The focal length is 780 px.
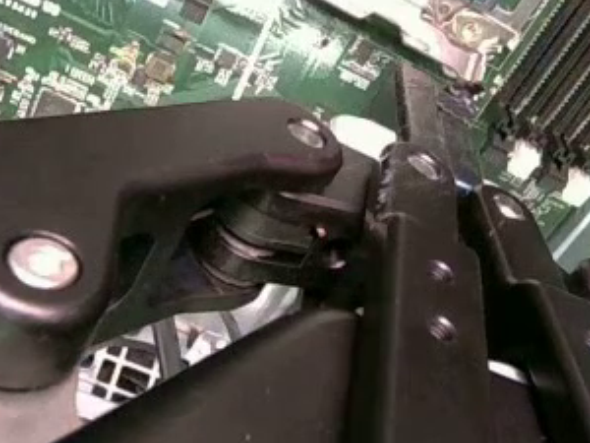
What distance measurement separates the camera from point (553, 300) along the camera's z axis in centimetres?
9.8

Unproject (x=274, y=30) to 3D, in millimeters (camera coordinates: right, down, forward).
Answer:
(-6, -56, 224)

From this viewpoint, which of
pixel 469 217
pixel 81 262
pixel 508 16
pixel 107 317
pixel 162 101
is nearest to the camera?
pixel 81 262

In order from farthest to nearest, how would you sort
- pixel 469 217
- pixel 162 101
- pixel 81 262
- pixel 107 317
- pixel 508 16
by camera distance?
1. pixel 162 101
2. pixel 508 16
3. pixel 469 217
4. pixel 107 317
5. pixel 81 262

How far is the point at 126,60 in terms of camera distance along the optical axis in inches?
9.18

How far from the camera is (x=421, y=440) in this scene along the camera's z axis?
0.221 ft

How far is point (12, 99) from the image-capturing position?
0.244 meters

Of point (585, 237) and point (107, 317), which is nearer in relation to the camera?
point (107, 317)

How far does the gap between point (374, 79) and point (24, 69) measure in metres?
0.105

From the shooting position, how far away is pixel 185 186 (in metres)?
0.093

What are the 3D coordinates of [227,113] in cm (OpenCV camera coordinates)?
(-0.9, -1.5, 10.8)

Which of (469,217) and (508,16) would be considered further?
(508,16)

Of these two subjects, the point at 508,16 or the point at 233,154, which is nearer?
the point at 233,154

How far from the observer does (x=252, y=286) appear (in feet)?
0.367

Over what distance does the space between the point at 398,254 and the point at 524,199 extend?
0.172 m

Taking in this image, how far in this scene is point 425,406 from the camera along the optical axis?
71 mm

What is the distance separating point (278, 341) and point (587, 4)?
0.170 m

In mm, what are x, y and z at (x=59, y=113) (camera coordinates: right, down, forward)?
(-72, -34, 245)

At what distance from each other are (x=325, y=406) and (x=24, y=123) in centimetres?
4.4

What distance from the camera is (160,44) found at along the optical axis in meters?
0.229

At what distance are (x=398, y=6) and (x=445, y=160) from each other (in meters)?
0.090

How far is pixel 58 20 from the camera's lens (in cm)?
22.8
